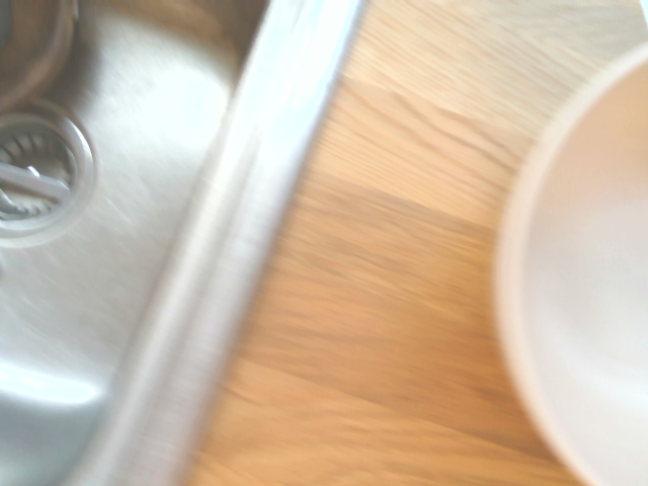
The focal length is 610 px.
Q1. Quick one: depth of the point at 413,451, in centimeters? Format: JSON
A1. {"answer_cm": 28.9}

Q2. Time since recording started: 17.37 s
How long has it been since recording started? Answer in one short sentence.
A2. It has been 17.37 s since recording started.

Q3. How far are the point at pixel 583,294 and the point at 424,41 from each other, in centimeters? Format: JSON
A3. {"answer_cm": 13.9}

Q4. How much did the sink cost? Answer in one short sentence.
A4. I can't tell the sink's price from a photo.

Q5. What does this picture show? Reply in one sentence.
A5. A blurry view of a metal sink with a drain on the left, a wooden countertop in the middle, and part of a round, pale dish on the right.

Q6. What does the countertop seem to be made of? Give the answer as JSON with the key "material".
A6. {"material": "wood"}

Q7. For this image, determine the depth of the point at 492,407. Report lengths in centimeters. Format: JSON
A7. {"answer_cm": 29.1}

